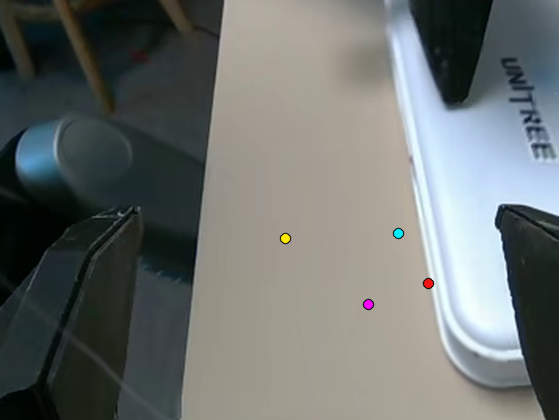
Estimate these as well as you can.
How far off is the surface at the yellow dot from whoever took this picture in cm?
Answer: 23.6 cm
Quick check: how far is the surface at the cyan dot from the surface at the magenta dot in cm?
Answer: 3.2 cm
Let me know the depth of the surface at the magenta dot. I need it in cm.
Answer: 21.4 cm
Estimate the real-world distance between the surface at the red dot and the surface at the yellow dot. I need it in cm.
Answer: 5.5 cm
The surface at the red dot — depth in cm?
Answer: 21.5 cm
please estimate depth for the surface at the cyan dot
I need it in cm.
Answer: 23.0 cm
